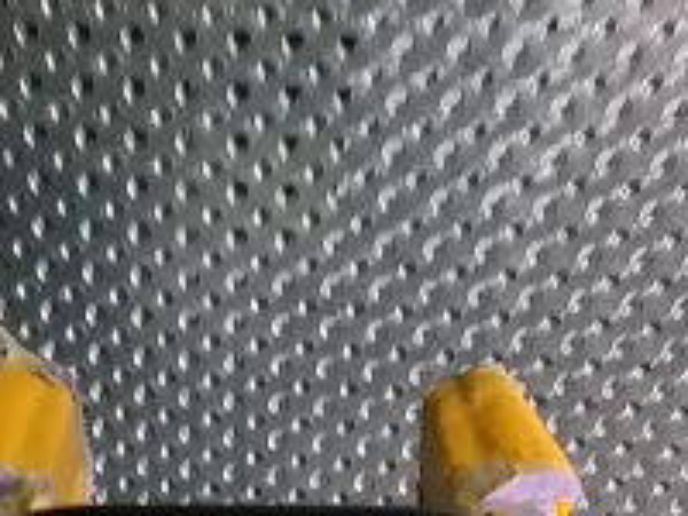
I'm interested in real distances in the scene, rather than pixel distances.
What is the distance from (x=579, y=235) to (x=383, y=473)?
0.463ft

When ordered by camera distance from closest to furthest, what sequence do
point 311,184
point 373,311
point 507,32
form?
point 507,32
point 311,184
point 373,311

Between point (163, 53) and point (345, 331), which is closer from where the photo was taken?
point (163, 53)

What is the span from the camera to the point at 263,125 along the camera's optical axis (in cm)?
39.4

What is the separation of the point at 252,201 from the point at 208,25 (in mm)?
72

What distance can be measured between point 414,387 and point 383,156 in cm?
10.8

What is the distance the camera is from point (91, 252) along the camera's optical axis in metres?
0.42

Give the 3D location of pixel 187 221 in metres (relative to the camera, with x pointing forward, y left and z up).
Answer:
(0.413, 0.063, 0.015)

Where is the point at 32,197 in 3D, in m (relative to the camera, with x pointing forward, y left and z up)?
(0.407, 0.125, 0.024)

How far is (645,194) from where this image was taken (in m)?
0.41

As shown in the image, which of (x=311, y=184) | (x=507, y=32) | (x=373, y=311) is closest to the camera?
(x=507, y=32)

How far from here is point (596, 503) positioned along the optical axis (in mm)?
483

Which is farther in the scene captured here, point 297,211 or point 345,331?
point 345,331

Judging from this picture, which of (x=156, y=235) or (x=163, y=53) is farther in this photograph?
(x=156, y=235)

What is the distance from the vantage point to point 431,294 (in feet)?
1.41

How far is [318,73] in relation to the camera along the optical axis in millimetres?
385

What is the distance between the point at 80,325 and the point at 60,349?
1.8cm

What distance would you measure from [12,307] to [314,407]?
139mm

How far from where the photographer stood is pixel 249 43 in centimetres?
37.8

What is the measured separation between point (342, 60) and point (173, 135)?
7.1cm

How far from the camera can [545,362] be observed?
44.8 cm

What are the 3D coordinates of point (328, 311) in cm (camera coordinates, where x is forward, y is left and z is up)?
(43.3, 0.7, -2.2)

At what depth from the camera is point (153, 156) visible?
0.40 meters
